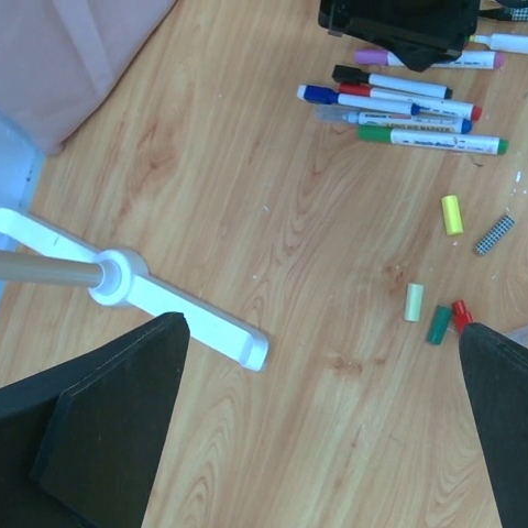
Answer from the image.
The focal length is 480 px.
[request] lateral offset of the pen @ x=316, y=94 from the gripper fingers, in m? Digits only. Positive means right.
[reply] -0.011
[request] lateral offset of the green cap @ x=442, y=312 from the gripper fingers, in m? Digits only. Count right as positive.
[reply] 0.093
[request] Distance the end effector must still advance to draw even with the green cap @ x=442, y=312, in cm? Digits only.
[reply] 13.6
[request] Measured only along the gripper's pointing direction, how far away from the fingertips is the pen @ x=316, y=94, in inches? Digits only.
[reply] 12.0
